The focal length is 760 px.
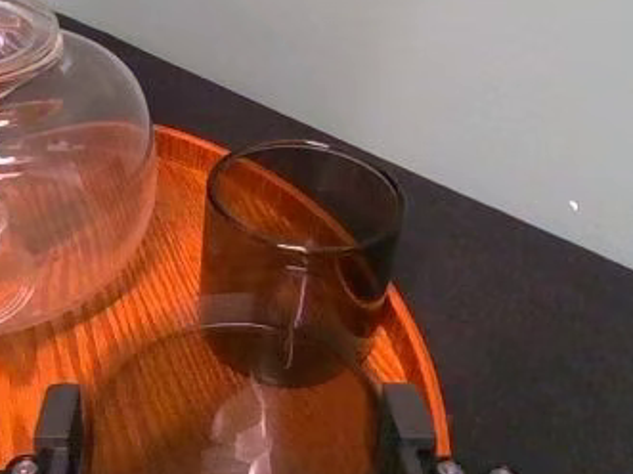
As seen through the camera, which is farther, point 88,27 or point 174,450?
point 88,27

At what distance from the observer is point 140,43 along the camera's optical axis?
0.496 metres

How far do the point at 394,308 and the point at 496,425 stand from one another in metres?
0.050

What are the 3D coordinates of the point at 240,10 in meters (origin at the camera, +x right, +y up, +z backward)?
(-0.045, 0.134, -0.436)

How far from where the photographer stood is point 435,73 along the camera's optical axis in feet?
1.244

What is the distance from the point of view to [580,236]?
37.1cm

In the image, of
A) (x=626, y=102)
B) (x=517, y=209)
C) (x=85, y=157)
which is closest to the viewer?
(x=85, y=157)

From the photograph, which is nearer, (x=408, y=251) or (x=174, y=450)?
(x=174, y=450)

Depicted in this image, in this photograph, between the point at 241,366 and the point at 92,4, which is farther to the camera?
the point at 92,4

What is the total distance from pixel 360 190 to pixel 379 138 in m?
0.149

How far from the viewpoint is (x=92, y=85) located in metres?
0.257

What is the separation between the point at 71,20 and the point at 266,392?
416mm

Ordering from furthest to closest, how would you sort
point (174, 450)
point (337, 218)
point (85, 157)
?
1. point (337, 218)
2. point (85, 157)
3. point (174, 450)

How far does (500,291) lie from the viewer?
0.325 meters

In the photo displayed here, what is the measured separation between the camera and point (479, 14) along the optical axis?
0.354 m

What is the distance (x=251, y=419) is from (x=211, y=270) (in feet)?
0.241

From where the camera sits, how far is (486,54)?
14.18 inches

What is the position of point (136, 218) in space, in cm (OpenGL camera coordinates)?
(-6.7, 0.7, -27.3)

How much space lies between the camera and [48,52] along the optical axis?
246mm

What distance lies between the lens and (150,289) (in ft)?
0.949

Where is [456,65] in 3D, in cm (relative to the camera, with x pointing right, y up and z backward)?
(6.6, 8.3, -37.1)

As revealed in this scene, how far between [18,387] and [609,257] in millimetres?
265

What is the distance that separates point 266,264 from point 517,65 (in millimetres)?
181
